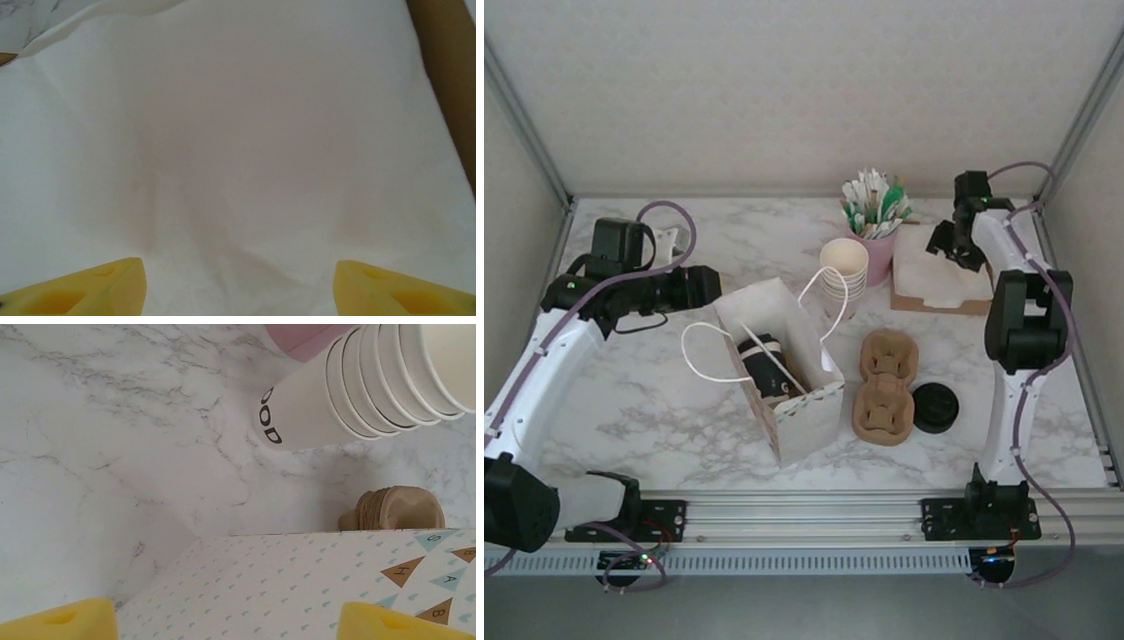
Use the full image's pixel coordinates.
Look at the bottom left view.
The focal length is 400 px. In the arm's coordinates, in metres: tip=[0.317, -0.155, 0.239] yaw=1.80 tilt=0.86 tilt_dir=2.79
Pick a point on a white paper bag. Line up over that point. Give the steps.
White paper bag: pixel (309, 602)
Going straight down, the gripper lands at: (58, 583)
Gap right in the image ≈ 0.074 m
Gap up in the image ≈ -0.001 m
Image right, in the arm's axes = (cos(yaw), sin(yaw)) = (cos(1.80), sin(1.80)) = (-0.227, 0.974)
Image up, in the arm's axes = (-sin(yaw), cos(yaw)) = (-0.974, -0.227)
Move = gap right × image right + gap up × image up = 0.074 × (-0.227, 0.974) + (-0.001) × (-0.974, -0.227) = (-0.016, 0.072) m
Target = tip + move = (0.317, -0.155) + (-0.016, 0.072) = (0.301, -0.083) m
Distance to move = √((-0.016)² + 0.072²) = 0.074 m
Already lined up (within 0.02 m)? 0.074 ≥ 0.02, so no
